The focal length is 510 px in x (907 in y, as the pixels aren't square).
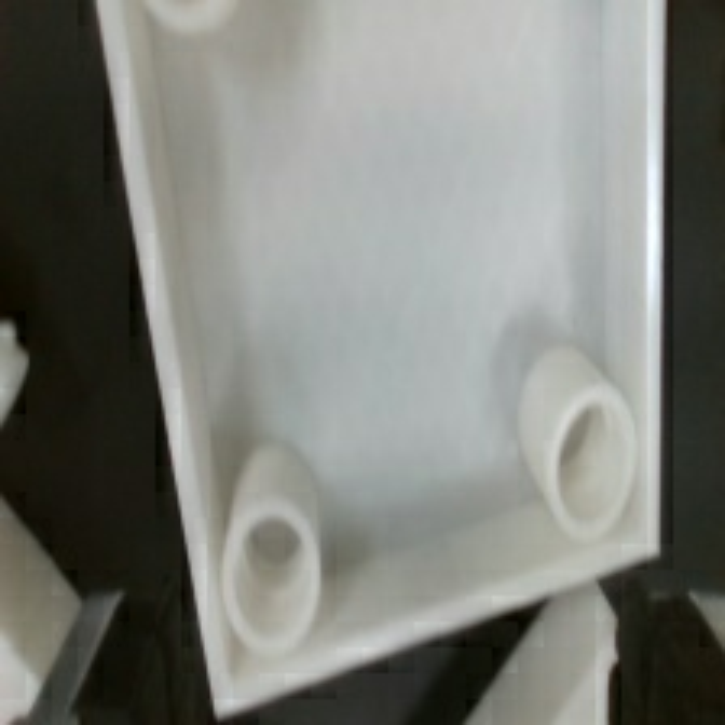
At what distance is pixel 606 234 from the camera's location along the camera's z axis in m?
0.195

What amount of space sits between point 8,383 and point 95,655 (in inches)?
4.99

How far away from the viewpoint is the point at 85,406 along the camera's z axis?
184mm

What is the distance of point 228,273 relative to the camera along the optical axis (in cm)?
18.3

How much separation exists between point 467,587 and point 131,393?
0.127m

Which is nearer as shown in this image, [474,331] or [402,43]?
[402,43]

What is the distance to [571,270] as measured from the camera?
198mm

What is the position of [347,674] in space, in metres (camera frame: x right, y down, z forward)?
(-0.008, 0.075, 0.215)

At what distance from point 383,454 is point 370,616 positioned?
3.6cm

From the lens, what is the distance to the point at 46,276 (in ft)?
0.575

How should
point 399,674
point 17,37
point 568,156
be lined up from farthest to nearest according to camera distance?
1. point 399,674
2. point 568,156
3. point 17,37

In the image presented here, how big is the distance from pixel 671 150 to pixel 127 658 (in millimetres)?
207

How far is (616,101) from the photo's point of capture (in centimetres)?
18.1

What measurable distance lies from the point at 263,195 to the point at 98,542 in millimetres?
97

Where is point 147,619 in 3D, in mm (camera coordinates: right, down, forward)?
(-32, 22, 75)

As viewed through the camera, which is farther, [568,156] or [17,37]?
[568,156]

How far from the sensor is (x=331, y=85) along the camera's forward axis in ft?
0.579

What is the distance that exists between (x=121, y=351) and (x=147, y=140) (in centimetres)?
5.2

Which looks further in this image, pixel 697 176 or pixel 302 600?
pixel 697 176

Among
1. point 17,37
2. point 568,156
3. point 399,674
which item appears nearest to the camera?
point 17,37

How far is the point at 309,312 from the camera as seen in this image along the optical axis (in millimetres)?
188

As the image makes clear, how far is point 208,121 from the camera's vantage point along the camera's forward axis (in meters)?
0.173

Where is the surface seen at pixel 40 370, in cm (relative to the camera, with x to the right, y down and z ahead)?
(-11.5, 0.3, 18.0)
